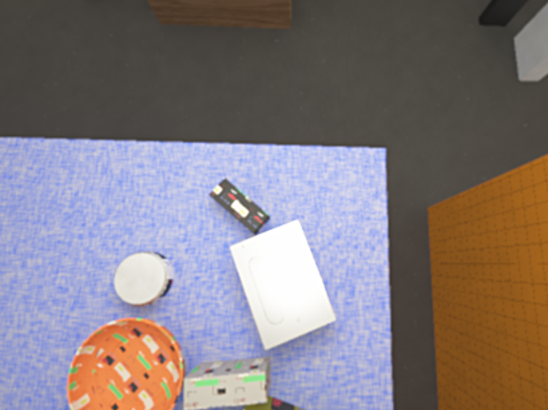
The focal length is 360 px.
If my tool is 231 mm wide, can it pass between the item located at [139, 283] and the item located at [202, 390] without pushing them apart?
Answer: Nope
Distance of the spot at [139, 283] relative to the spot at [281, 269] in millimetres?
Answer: 227 mm
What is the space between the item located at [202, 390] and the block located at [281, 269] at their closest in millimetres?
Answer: 25 mm
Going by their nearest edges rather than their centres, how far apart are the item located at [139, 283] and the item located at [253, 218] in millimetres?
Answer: 123 mm
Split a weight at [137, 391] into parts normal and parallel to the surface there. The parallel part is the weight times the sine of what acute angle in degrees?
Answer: 0°
